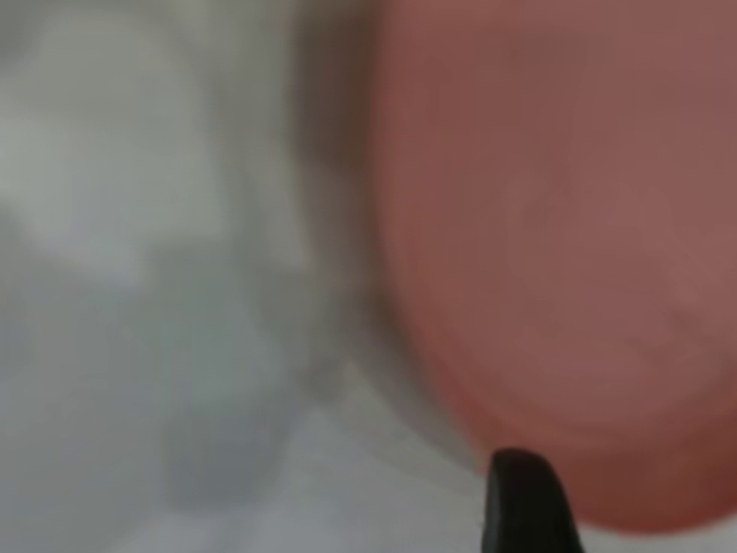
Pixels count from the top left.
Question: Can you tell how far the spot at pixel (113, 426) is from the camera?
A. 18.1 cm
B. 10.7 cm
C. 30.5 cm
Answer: A. 18.1 cm

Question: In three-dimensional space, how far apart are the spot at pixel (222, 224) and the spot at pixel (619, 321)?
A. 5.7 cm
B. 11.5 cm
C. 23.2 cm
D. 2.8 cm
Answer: B. 11.5 cm

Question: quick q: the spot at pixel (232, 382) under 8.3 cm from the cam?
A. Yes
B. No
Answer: B. No

